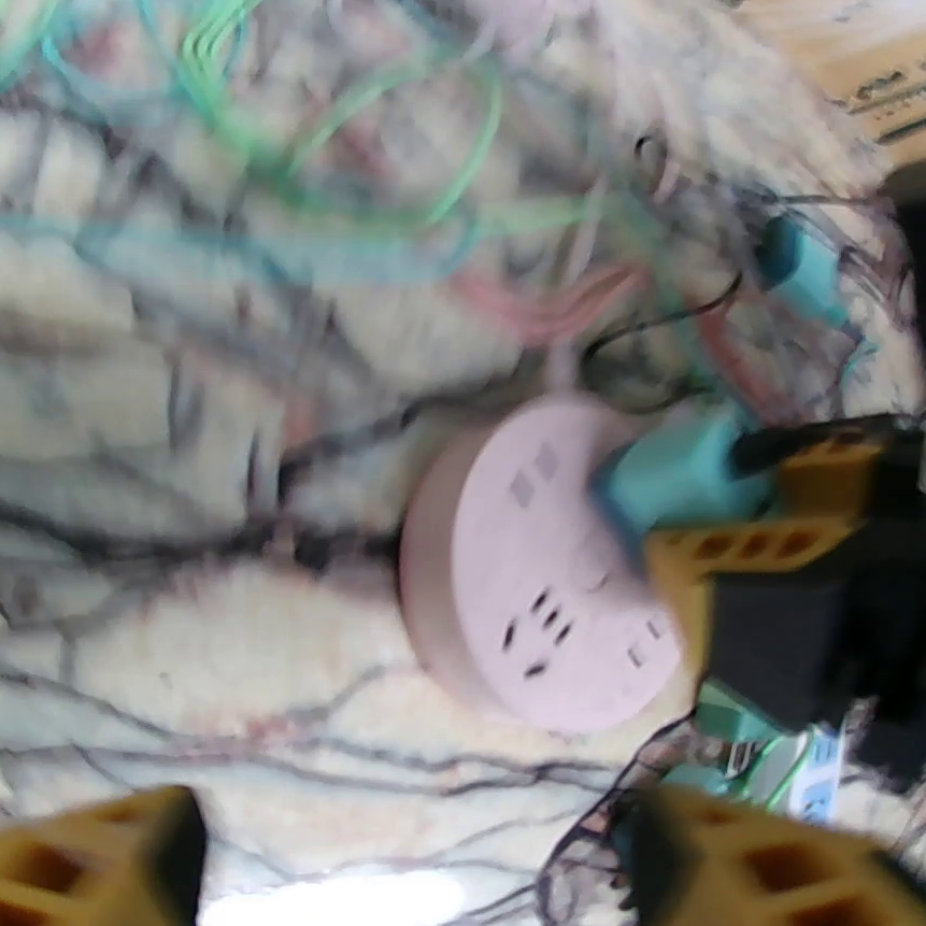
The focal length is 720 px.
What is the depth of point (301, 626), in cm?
18.9
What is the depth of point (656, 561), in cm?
18.5
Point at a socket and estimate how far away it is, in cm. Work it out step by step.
Position in the image: (529, 613)
Edges: (502, 422), (561, 732)
Size in the image = sqrt((561 - 502)^2 + (732 - 422)^2) = 316 px
Physical size ≈ 8.9 cm
Distance = focal length * physical size / size in the image = 720 * 8.9 / 316 = 20.3 cm
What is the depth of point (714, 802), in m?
0.08
